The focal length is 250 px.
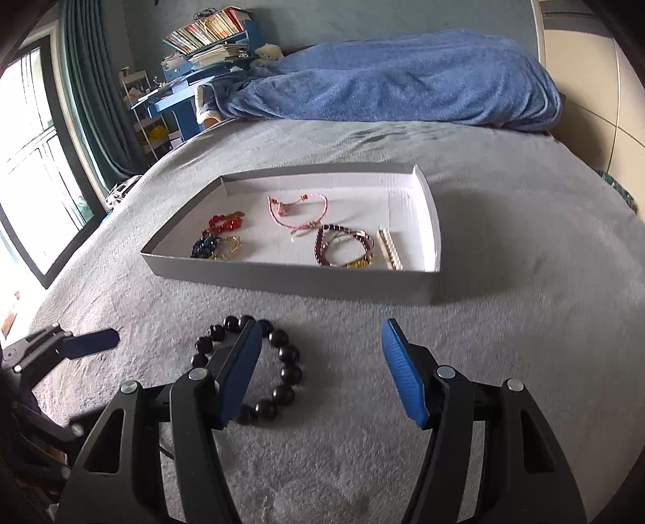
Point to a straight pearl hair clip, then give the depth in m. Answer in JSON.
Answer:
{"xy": [389, 250], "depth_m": 0.219}

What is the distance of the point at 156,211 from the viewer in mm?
398

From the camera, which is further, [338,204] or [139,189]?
[139,189]

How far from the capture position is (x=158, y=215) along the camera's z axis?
0.382m

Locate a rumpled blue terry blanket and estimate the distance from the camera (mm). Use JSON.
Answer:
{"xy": [395, 77], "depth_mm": 613}

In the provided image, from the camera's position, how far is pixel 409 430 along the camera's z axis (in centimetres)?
11.4

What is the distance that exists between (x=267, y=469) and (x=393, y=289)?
14.5 cm

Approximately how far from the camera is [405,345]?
0.092m

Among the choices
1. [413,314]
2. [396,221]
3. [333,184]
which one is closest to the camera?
[413,314]

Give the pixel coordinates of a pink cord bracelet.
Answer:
(298, 212)

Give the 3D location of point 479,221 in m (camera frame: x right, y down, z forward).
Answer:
(0.181, -0.049, 0.236)

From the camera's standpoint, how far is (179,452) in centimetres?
4.1

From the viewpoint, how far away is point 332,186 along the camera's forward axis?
32.3cm

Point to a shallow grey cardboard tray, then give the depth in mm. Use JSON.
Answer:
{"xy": [290, 278], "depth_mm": 183}

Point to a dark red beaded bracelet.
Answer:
(343, 250)

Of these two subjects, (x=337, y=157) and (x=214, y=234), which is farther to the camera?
(x=337, y=157)

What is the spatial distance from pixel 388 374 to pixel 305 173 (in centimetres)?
27.3

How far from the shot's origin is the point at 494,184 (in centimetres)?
29.3

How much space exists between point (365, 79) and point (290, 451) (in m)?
0.904

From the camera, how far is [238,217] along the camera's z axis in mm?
301

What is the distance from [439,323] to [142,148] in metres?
2.313

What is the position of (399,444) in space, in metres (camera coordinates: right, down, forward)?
(0.046, 0.103, 0.108)
